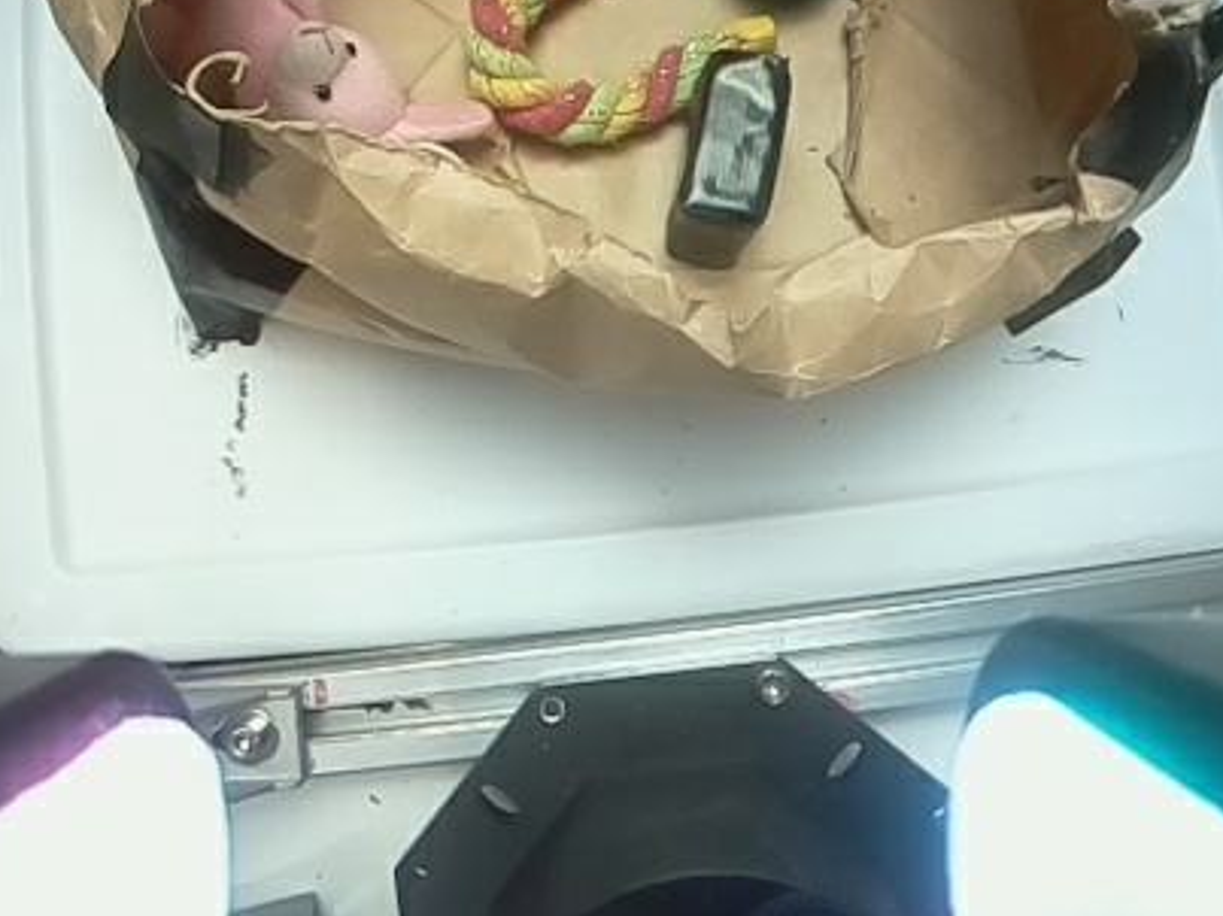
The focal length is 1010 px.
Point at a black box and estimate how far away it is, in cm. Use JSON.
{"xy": [729, 156], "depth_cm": 26.5}
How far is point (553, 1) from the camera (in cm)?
29.3
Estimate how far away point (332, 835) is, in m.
0.271
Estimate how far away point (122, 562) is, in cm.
27.6
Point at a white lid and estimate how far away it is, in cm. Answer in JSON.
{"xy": [638, 480], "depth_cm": 28.3}
